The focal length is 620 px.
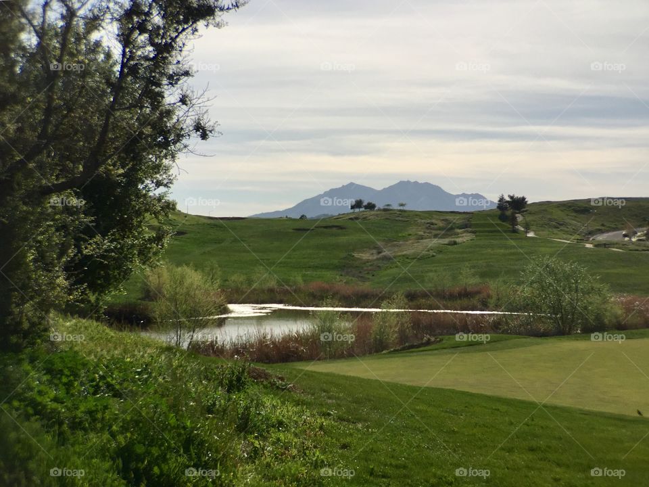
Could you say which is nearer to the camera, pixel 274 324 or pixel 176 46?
pixel 176 46

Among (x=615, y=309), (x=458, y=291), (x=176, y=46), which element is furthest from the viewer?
(x=458, y=291)

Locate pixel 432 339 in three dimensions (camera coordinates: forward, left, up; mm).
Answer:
(34188, -5966, -5330)

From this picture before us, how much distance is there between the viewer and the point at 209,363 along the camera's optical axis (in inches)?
739

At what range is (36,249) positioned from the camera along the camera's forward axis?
15906 millimetres

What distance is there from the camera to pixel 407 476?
11797 millimetres

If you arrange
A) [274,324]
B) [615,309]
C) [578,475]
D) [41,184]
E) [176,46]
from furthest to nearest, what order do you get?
[274,324], [615,309], [176,46], [41,184], [578,475]

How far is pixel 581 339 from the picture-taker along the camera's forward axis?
106 ft

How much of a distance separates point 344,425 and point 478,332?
29279 millimetres

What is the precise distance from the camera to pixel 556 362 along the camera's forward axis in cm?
2445

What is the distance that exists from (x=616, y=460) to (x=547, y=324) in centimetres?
2978

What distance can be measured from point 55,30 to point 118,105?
253 centimetres

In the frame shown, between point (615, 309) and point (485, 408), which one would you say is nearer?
point (485, 408)

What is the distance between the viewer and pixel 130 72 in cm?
1741

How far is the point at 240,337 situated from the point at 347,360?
33.3 ft

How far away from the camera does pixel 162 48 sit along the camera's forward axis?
58.6 ft

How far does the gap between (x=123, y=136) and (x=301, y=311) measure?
141 ft

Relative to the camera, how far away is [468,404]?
59.1 ft

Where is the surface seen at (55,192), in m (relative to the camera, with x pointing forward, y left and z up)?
(15.64, 6.80, 1.29)

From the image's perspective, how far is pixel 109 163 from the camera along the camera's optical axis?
2133 centimetres

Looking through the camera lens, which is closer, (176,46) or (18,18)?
(18,18)

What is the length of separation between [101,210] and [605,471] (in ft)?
63.1

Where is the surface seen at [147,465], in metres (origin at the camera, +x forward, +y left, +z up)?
(9.21, 2.64, -3.30)
